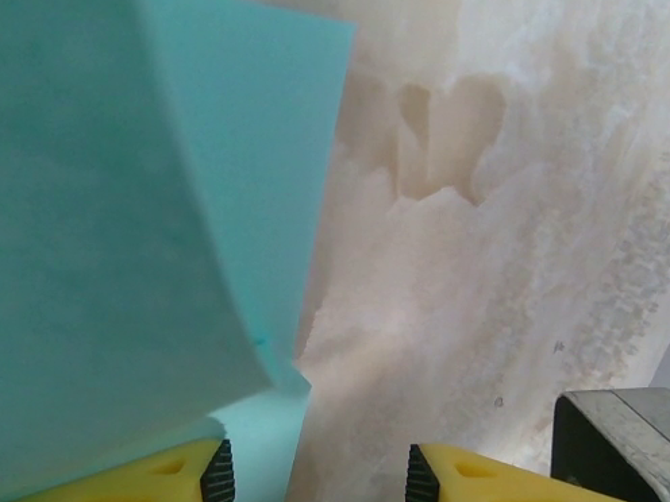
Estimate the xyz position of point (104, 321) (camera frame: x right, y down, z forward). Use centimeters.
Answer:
(-2.9, 0.9, 6.5)

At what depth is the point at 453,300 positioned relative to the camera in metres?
0.140

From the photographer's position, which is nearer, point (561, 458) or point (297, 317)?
point (297, 317)

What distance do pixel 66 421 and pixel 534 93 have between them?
0.120m

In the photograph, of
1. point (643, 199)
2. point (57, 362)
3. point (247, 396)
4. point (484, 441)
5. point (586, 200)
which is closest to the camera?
point (57, 362)

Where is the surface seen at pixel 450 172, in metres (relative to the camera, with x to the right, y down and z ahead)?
(0.024, -0.017, 0.114)

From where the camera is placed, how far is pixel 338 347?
108 mm

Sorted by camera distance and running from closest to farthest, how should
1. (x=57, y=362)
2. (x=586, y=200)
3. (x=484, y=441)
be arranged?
(x=57, y=362) → (x=586, y=200) → (x=484, y=441)

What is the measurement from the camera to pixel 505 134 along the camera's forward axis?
127 millimetres

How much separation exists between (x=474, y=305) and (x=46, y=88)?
125 millimetres

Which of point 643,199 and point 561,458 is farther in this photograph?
point 643,199

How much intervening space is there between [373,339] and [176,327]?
0.054 m

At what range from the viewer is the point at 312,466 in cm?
11.8

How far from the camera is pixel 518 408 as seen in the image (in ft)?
0.744

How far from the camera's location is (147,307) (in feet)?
0.224

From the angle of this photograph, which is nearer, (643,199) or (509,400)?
(509,400)

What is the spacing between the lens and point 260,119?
0.236ft

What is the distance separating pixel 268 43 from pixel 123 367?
4.6 cm

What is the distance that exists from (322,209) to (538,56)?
0.232 feet

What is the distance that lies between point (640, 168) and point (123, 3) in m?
0.227

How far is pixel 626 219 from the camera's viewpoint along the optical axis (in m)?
0.238

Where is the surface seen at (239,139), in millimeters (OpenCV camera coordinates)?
(-13, -15, 70)

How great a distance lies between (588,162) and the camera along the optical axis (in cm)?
17.5
